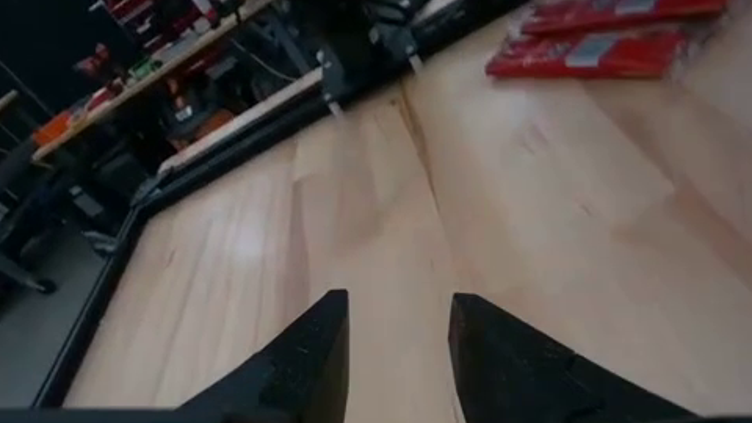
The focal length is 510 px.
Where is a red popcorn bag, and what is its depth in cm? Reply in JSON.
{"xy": [643, 52], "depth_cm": 34.7}
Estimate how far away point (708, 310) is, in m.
0.219
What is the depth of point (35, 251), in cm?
362.4
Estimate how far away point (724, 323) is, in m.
0.213
